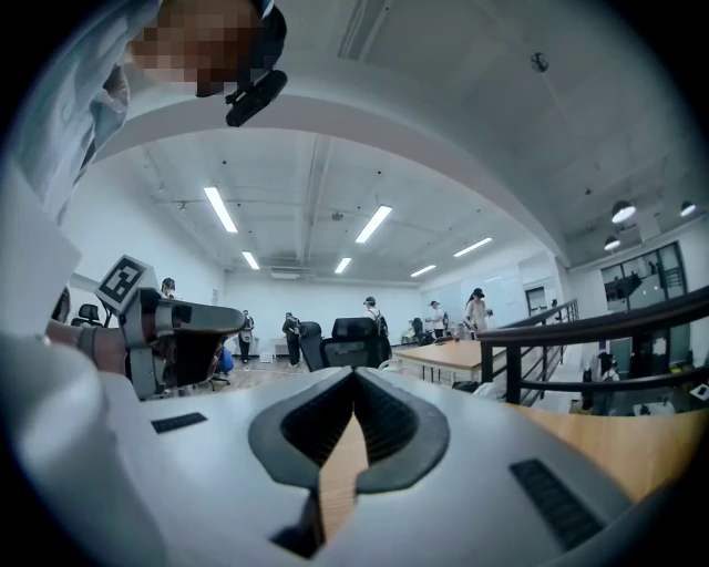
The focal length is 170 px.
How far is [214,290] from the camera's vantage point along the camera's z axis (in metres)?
4.096

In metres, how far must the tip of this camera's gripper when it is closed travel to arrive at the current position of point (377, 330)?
1.228

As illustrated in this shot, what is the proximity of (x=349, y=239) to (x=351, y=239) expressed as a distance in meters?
0.069

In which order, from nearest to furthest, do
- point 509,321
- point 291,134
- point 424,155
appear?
point 424,155, point 291,134, point 509,321

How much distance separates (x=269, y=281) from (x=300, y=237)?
212.9 cm

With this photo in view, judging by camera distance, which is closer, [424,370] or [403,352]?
[403,352]

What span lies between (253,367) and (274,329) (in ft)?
4.445

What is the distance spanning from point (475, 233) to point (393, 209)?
10.222ft

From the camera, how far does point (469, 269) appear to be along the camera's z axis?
5.167 meters

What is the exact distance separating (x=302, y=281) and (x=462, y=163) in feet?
17.498

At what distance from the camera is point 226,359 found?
2780mm

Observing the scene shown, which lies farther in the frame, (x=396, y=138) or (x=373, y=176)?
(x=373, y=176)

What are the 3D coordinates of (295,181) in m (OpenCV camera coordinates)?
(-1.095, -1.801, 2.542)

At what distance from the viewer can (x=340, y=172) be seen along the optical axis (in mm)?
2704

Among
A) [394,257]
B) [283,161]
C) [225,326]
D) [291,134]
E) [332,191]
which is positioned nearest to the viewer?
[225,326]

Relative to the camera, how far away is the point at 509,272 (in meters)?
3.951

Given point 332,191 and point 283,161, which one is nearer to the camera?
point 283,161

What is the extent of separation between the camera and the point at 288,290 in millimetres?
5275

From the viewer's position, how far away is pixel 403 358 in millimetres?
1698

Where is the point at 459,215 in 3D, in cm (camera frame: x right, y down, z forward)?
(278.6, -186.7, 394.4)

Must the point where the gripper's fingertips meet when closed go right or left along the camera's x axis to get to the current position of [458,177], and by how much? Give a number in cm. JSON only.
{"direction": "right", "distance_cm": 85.0}

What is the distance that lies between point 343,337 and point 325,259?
4.823m

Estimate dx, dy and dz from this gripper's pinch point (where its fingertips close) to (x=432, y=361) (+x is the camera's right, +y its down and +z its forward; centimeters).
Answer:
(66.2, 63.1, 119.1)

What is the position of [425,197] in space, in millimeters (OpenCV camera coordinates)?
(1572, -1973, 3404)

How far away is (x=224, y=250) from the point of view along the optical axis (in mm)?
4194

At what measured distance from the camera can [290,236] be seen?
417.1 cm

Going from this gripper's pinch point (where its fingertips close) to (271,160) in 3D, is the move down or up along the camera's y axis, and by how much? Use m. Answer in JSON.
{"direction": "up", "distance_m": 1.990}
